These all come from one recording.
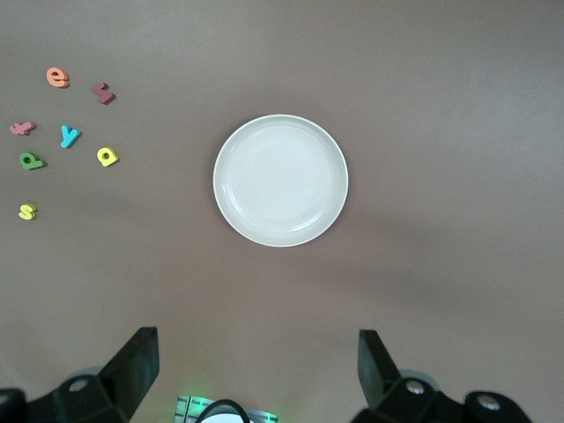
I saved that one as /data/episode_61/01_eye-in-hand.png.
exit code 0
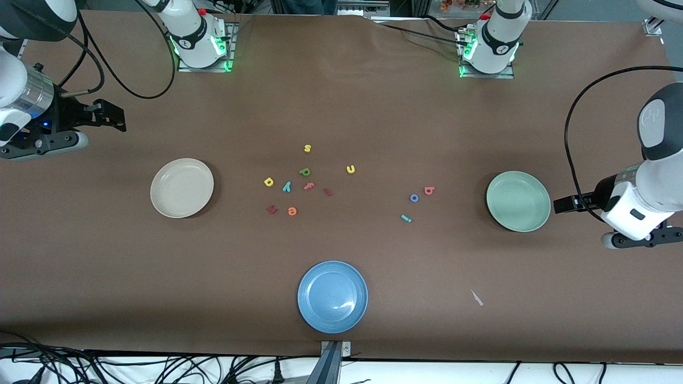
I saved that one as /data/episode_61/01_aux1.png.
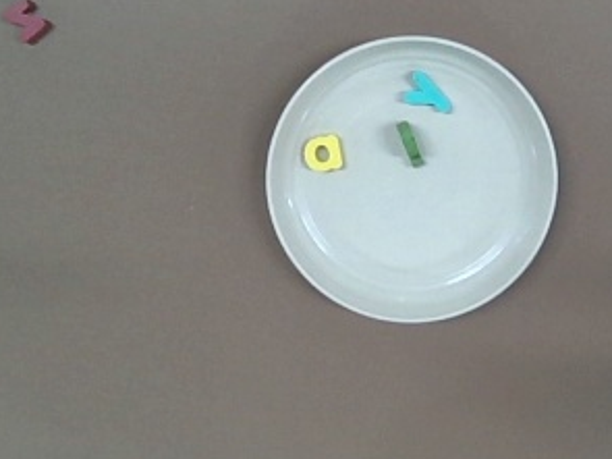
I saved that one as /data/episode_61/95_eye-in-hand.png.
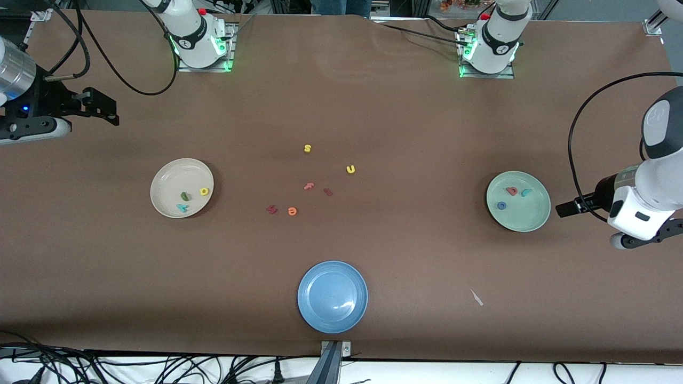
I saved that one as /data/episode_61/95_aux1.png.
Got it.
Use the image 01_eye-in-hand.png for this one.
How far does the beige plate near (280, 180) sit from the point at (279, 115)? 97 mm
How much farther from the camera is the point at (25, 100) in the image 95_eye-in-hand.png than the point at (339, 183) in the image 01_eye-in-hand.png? 86 mm
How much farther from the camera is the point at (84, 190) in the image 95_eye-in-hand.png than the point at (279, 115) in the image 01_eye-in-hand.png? 128 mm
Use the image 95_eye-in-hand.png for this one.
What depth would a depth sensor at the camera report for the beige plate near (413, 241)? 572 mm
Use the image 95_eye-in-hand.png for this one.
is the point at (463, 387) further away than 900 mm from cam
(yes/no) no
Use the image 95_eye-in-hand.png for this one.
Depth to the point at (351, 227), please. 576 mm
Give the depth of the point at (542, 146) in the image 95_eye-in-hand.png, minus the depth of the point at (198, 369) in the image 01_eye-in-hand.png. -96 mm
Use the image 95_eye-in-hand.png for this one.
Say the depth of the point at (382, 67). 542 mm
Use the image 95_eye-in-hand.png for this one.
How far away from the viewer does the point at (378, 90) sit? 549 mm
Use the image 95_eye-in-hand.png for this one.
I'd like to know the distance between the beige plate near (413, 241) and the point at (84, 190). 242 mm
